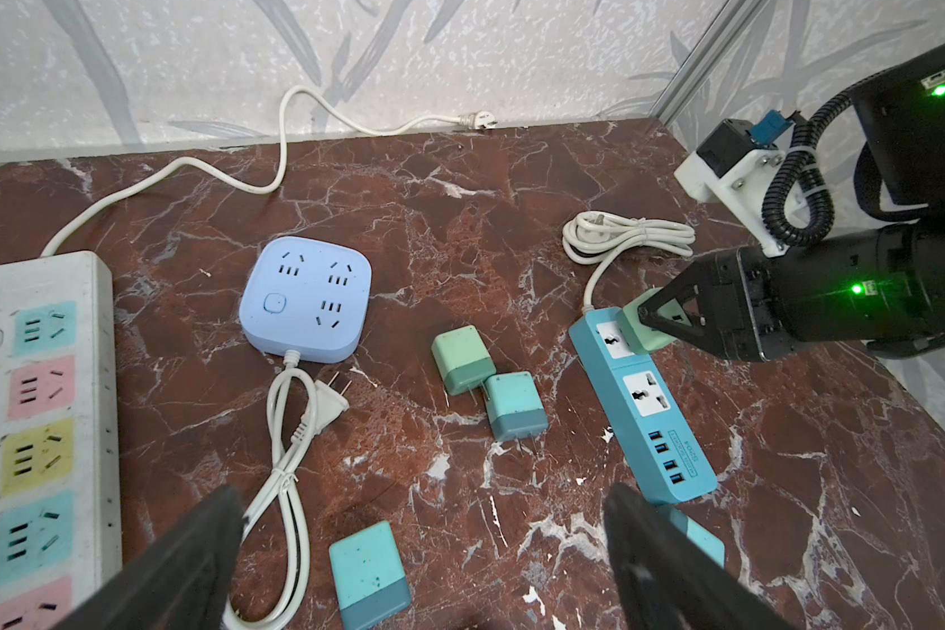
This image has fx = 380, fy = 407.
Is the strip of image to the left of the teal power strip @ x=644, y=405 narrower than the strip to its right?
no
If the long white power strip @ x=26, y=423 tows the teal power strip @ x=644, y=405 behind it, which way is the pair heading in the image, right or left?
left
